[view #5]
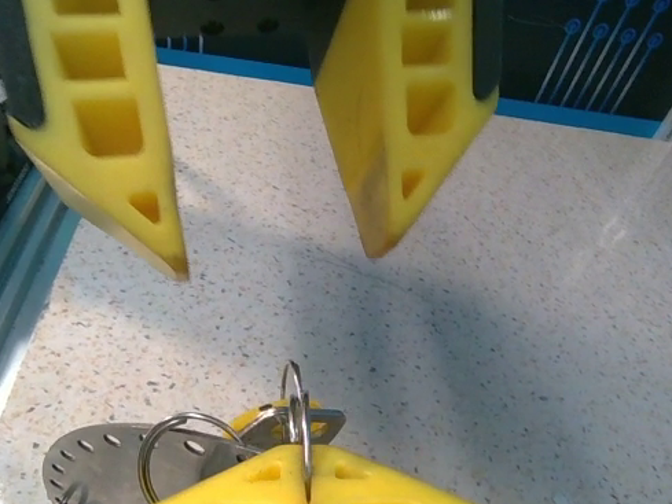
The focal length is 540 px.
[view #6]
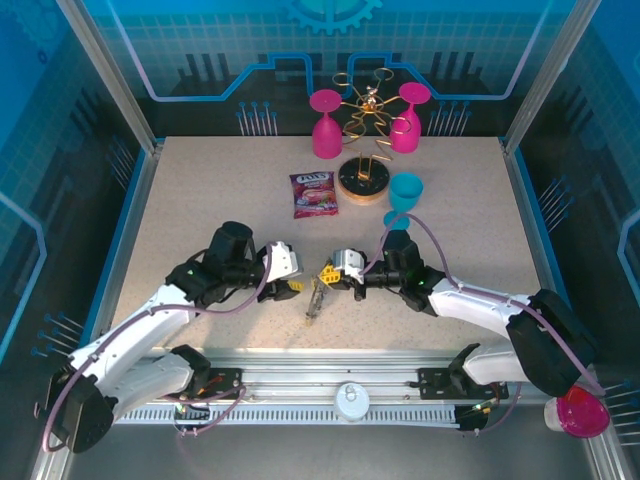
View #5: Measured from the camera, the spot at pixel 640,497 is 0.29 meters away.
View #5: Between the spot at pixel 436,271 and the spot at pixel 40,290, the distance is 0.26 meters.
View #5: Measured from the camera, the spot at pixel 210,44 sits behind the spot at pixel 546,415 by 0.31 meters.
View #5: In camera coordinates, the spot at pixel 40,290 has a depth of 0.31 meters.
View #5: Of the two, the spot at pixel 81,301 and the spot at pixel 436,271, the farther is the spot at pixel 436,271.
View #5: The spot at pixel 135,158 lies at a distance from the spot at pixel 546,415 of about 0.30 meters.
